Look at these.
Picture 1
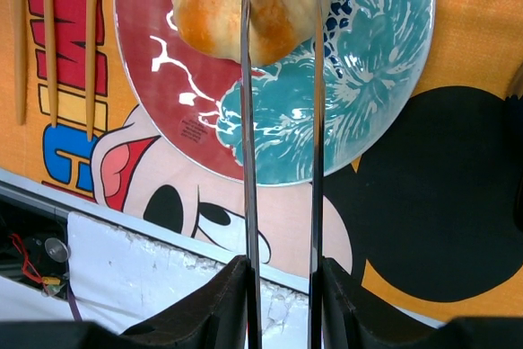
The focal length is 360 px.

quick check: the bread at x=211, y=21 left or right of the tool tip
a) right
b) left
b
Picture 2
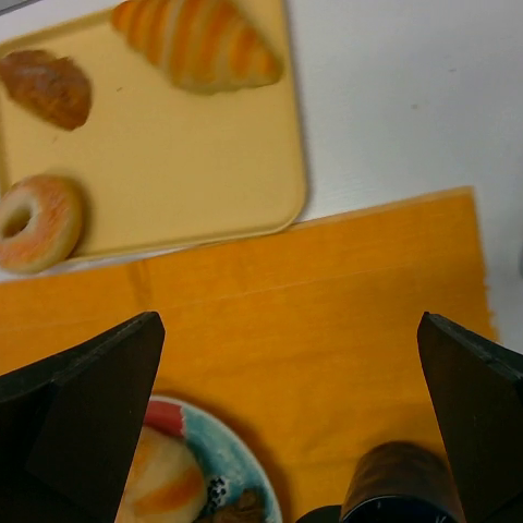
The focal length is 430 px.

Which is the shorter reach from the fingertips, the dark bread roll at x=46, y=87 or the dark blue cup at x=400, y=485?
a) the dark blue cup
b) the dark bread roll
a
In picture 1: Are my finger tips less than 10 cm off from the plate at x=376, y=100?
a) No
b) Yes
a
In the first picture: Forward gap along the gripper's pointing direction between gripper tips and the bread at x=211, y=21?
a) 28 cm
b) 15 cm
b
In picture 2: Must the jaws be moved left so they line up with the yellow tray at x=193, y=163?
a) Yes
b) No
a
